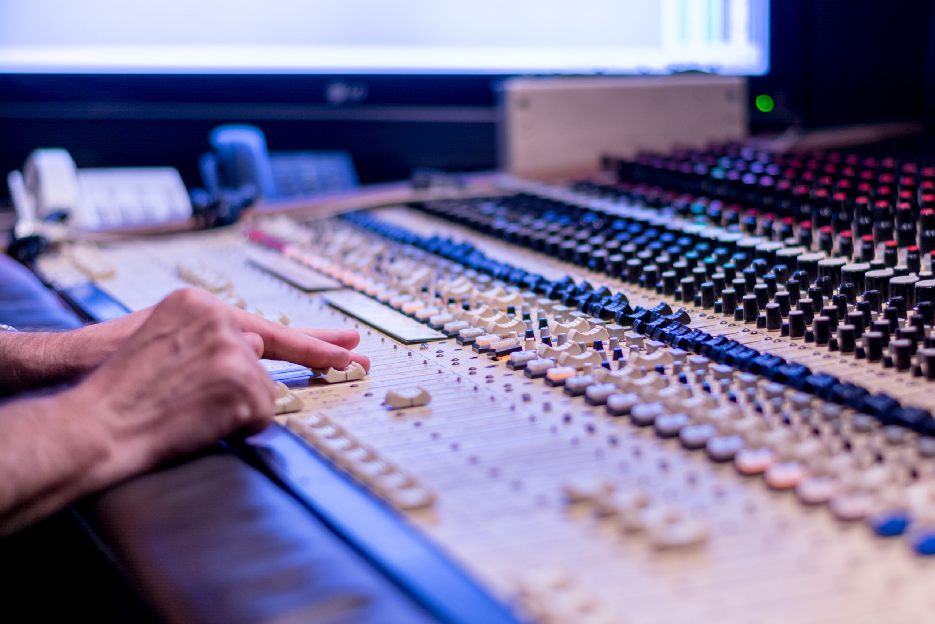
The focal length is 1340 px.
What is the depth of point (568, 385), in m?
0.789
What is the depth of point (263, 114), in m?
1.819
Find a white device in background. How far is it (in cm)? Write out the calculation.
Location: (94, 194)
Edges: (10, 187), (190, 200)
Size in the image = √((190 − 10)² + (200 − 187)²) = 180 px
Actual size ≈ 20.0 cm
Depth = focal length × actual size ÷ size in the image = 1340 × 20.0 ÷ 180 = 148.9 cm
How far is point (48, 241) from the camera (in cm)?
133.3
